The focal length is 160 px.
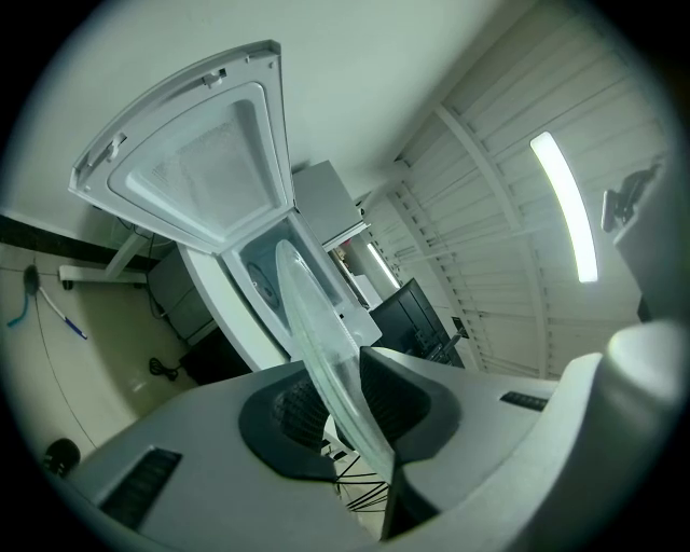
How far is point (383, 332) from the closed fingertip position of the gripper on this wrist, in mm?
1237

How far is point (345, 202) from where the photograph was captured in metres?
1.065

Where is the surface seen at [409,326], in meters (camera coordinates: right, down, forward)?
(0.529, 0.435, 1.280)

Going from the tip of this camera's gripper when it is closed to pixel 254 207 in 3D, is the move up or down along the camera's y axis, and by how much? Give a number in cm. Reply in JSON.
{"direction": "up", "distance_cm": 20.2}

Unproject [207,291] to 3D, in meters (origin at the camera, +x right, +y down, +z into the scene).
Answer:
(-0.267, 0.034, 0.259)

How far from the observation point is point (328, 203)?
3.371 ft

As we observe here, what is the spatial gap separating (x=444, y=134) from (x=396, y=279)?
2931 mm

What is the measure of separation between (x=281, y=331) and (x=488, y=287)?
2.817 metres

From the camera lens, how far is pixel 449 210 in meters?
1.948

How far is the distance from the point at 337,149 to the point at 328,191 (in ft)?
1.467

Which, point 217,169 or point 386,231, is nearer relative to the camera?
point 217,169

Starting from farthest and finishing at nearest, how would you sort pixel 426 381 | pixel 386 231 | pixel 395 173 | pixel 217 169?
pixel 386 231 → pixel 395 173 → pixel 217 169 → pixel 426 381

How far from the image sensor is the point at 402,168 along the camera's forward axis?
201.6cm

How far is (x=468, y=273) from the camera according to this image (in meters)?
2.227

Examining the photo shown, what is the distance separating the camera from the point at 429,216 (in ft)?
7.495

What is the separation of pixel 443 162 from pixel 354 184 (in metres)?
1.157

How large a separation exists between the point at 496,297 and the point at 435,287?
3.685 ft

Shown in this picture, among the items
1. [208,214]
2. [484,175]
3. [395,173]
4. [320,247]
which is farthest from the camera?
[395,173]

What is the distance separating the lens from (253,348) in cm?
30.1

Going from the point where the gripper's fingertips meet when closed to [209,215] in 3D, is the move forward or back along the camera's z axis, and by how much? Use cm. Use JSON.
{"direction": "forward", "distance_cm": 13.0}

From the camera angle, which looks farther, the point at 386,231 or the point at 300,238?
the point at 386,231

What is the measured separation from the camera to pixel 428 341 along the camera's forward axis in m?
1.255

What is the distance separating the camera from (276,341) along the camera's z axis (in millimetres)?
436

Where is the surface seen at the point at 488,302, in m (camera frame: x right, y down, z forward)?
(2.307, 0.456, 2.118)

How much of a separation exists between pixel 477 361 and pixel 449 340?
113.18 inches

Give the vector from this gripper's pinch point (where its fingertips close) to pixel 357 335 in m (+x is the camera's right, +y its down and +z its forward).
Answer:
(0.023, 0.110, 0.306)
